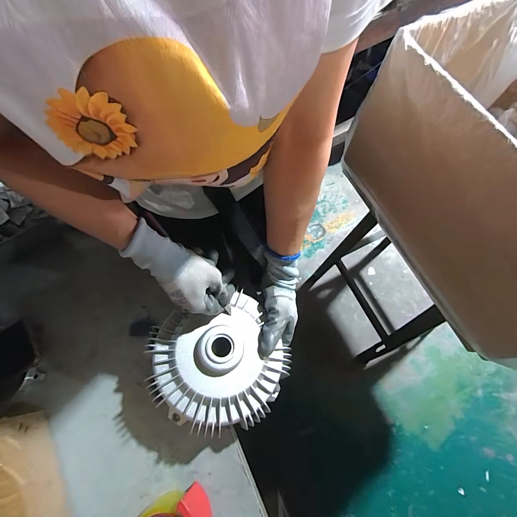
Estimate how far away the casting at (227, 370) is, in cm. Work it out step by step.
Edge pixels: (146, 349), (290, 349)
True span ≈ 19.1 cm
Apparent span = 290 - 146 = 144 px
Focal length ≈ 270 px
Distance = focal length × true span / apparent span = 270 × 19.1 / 144 = 35.8 cm
